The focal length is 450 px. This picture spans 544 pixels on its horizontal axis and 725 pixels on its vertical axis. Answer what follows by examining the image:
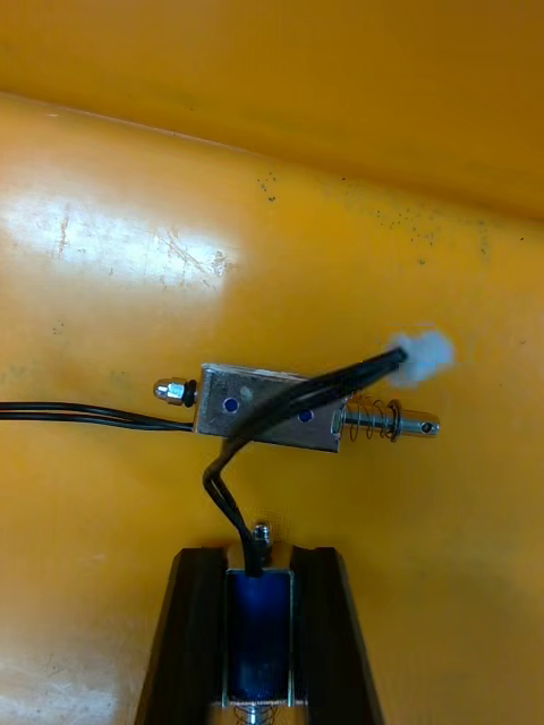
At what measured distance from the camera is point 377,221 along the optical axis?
0.104m

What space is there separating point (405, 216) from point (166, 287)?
0.058 meters

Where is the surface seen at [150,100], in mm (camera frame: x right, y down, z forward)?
(-23, -52, 91)

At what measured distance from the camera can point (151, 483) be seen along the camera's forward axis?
10.3cm

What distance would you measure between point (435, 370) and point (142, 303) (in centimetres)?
7.1

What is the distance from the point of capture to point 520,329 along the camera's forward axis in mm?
106

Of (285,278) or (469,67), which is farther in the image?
(285,278)

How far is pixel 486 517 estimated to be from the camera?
10.7 centimetres

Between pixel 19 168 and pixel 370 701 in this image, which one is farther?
pixel 19 168

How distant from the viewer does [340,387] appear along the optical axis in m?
0.091

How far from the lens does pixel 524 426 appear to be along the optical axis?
0.107 m

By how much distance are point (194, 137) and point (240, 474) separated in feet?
0.257

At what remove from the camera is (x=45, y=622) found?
0.104 meters

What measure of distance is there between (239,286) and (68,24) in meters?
0.057

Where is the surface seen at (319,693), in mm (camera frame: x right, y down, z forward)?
(9, 52, 67)

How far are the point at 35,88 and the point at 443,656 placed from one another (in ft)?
0.534

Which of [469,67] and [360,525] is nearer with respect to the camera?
[469,67]

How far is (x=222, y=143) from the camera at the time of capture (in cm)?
10.1

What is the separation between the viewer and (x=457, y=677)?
108 millimetres

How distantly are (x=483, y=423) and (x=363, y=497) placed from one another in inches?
1.34

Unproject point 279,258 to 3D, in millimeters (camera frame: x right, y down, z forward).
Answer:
(4, -21, 103)
